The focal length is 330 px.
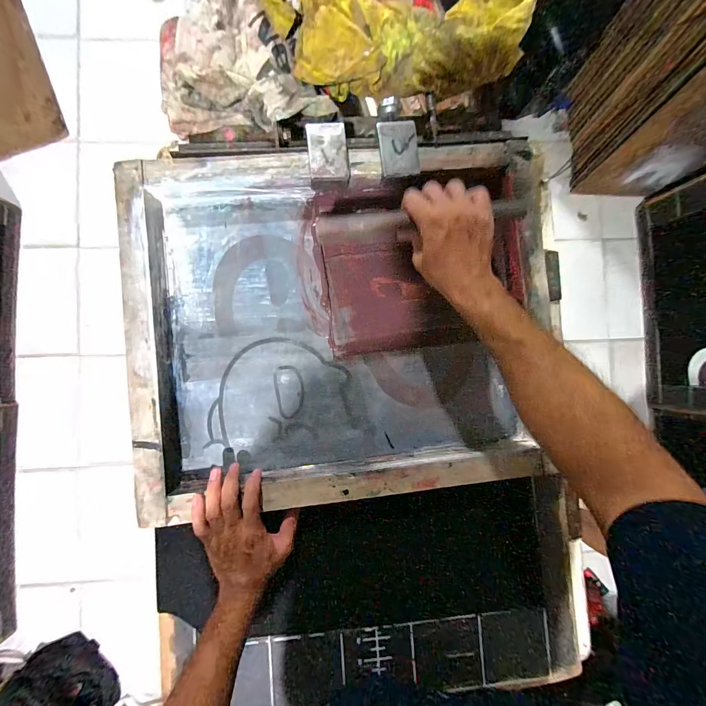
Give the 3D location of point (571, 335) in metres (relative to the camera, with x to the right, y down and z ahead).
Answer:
(0.960, -0.076, 1.434)

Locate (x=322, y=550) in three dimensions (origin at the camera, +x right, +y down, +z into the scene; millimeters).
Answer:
(-51, 328, 544)

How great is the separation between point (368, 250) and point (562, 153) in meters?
1.310

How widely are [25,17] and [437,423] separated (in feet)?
6.677

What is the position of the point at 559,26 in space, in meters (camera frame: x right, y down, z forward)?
(0.712, -1.126, 1.126)

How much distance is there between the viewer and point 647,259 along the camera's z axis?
136.9cm

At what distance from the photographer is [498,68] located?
48.6 cm

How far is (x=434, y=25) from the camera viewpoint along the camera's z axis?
0.440 metres

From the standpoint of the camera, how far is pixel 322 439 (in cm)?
47.9

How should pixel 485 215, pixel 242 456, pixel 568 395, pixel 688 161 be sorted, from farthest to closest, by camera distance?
1. pixel 688 161
2. pixel 242 456
3. pixel 485 215
4. pixel 568 395

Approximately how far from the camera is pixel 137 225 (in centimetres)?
43.9

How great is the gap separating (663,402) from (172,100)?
5.953ft

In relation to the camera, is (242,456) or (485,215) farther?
(242,456)

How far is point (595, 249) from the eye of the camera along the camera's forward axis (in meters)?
1.282

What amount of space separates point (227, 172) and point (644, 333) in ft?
5.108

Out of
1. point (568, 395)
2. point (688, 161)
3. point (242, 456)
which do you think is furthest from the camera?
point (688, 161)

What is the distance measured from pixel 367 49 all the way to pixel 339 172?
0.549 ft

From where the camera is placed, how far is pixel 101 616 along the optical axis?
3.809ft

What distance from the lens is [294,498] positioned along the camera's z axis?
433 mm

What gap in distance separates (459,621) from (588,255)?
1.386 meters

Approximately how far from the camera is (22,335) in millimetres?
1195

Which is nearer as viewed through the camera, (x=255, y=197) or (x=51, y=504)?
(x=255, y=197)

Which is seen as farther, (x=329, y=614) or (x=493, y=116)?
(x=493, y=116)
